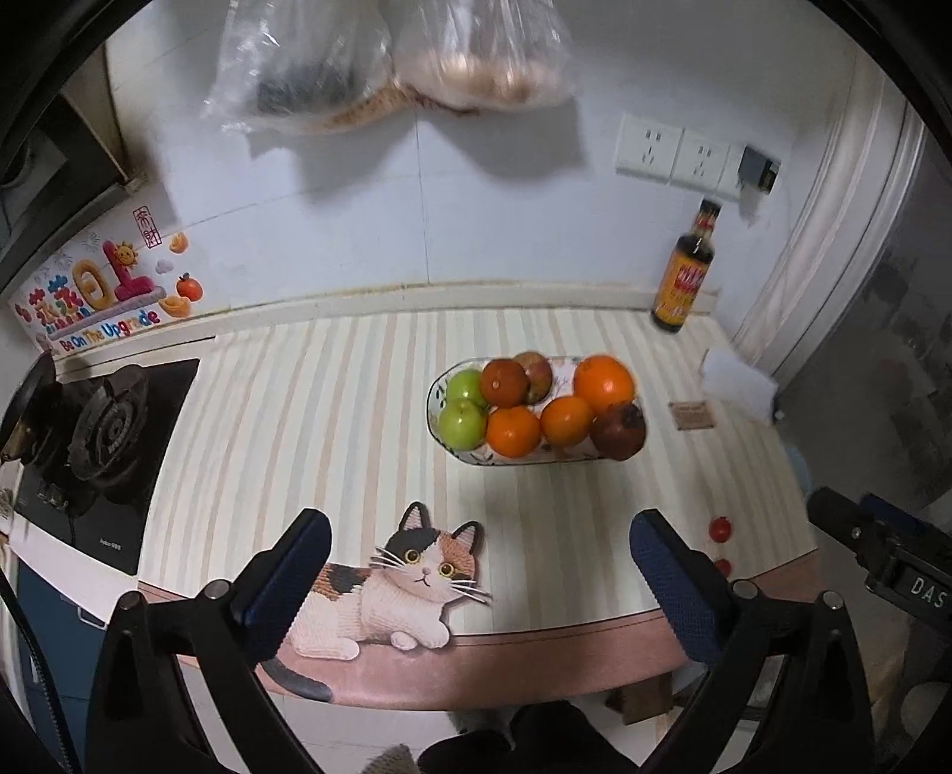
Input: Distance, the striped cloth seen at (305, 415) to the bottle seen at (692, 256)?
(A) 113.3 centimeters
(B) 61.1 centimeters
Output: B
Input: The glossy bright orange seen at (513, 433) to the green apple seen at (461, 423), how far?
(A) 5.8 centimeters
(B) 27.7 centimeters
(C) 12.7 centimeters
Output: A
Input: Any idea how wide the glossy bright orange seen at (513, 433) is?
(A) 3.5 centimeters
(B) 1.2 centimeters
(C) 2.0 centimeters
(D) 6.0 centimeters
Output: D
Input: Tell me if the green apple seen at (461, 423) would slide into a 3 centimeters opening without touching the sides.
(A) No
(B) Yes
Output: A
